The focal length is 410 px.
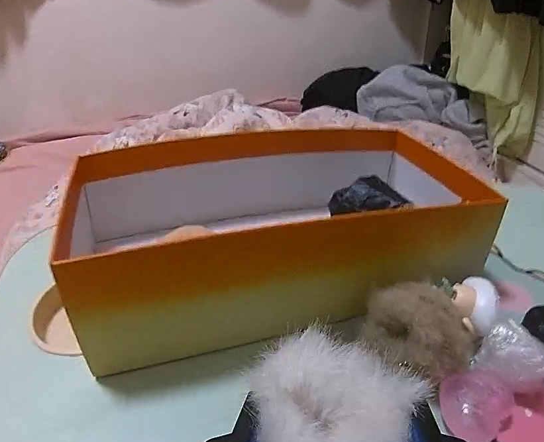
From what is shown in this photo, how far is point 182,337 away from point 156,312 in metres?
0.021

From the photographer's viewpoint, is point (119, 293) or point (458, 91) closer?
point (119, 293)

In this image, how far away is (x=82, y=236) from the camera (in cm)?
22.7

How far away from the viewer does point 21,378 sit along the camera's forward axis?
17.5cm

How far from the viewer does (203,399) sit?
0.170 meters

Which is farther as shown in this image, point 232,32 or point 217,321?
point 232,32

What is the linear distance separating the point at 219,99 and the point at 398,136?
0.960 metres

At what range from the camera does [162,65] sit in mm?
1309

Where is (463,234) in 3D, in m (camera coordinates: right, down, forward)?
(0.107, 0.005, 0.213)

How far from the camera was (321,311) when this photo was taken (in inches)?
8.05

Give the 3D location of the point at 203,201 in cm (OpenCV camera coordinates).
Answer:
(-4.9, -1.5, 29.0)

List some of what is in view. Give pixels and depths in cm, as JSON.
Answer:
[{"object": "open orange cardboard box", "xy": [268, 268], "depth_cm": 17.8}, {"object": "fluffy white fur scrunchie", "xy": [334, 421], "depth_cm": 9.6}]

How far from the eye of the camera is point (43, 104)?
1248 mm

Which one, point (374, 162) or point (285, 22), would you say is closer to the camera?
point (374, 162)

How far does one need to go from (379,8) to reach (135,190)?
141.2cm

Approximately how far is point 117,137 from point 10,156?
51.1cm

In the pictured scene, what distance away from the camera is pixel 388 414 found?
0.097 metres

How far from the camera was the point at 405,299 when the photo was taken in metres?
0.172
